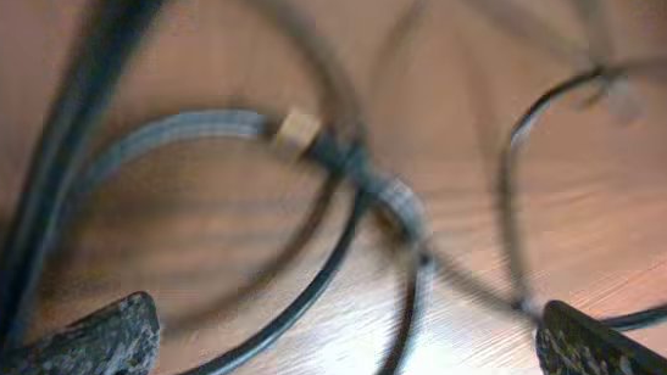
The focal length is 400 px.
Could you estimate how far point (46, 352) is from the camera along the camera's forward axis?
0.068 m

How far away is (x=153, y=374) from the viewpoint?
123mm

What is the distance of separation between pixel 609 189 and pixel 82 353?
0.368 metres

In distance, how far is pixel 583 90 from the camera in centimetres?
31.6

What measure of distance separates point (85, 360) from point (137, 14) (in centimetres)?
11.1

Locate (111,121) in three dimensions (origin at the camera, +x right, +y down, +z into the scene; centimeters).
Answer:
(-6.9, -2.1, 12.6)

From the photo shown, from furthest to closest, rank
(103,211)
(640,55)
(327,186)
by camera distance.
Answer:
(640,55), (327,186), (103,211)

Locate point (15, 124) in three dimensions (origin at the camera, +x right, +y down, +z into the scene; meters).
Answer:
(-0.088, -0.017, 0.113)

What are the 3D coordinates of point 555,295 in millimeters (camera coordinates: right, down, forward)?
(144, 70, 248)

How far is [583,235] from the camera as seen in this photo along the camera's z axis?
0.917 feet

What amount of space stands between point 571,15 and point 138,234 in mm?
372

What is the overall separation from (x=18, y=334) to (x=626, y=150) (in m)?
0.433

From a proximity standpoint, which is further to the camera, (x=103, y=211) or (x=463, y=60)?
(x=463, y=60)

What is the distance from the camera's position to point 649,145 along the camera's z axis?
0.384 m

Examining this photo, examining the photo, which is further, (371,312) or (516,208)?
(516,208)

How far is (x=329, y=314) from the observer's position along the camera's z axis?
6.22 inches

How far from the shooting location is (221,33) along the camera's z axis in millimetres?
150

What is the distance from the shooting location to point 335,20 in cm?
18.1

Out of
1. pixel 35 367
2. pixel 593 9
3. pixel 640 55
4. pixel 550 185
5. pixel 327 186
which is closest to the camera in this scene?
pixel 35 367

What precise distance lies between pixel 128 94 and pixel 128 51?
0.015 meters

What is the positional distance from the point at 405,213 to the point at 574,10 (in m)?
0.287

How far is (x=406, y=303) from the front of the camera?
0.591 ft

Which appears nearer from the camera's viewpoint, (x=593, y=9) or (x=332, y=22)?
(x=332, y=22)
